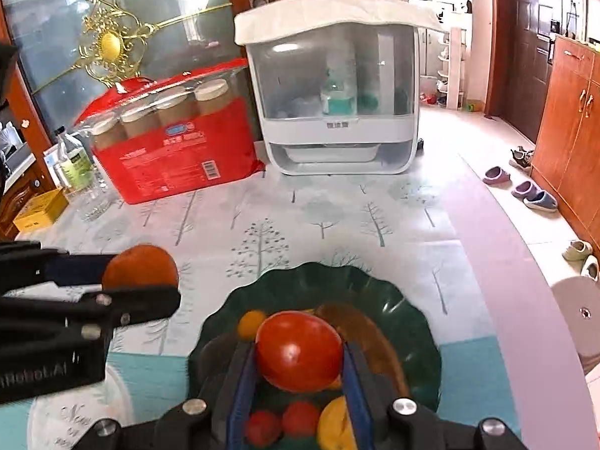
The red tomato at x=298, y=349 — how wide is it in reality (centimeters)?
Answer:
3.3 centimeters
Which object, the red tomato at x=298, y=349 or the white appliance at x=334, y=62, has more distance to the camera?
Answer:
The white appliance
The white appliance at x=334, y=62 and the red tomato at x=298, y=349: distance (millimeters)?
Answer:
424 millimeters
